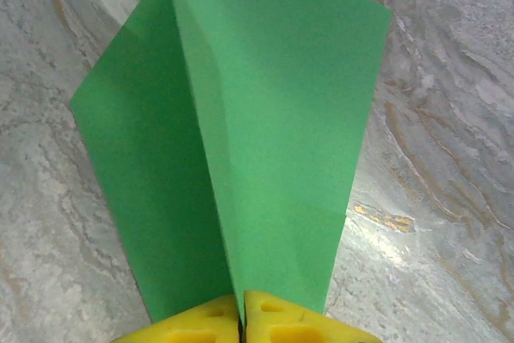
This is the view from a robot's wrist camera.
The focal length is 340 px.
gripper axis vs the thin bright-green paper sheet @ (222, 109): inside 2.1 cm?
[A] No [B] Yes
A
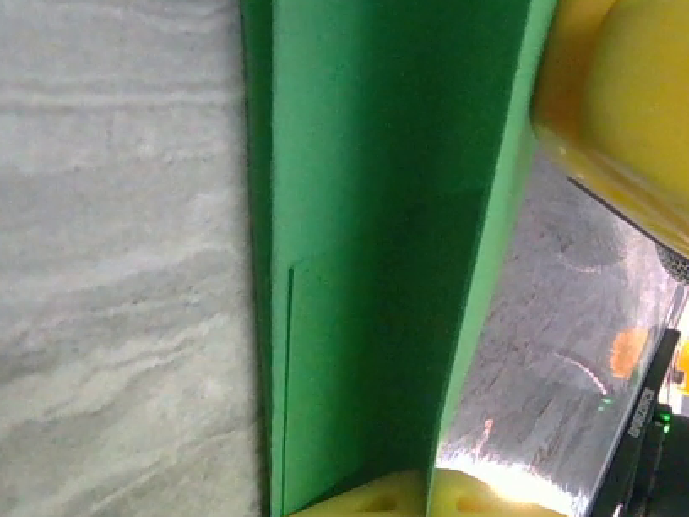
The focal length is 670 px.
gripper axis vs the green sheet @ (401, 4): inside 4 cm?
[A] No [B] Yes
A
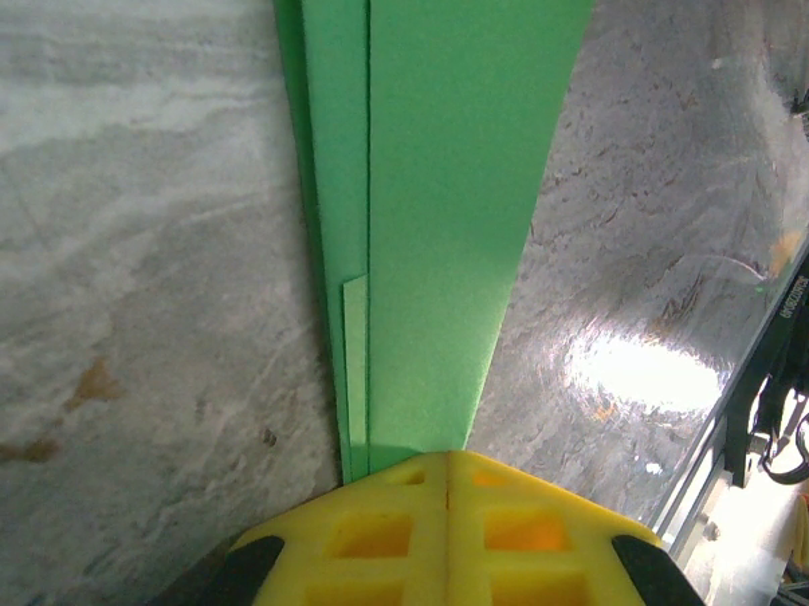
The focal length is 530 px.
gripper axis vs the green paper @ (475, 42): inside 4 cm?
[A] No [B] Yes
A
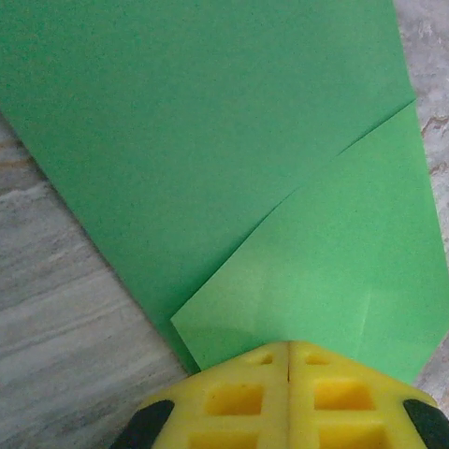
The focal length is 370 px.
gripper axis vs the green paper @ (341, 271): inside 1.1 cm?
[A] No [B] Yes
A
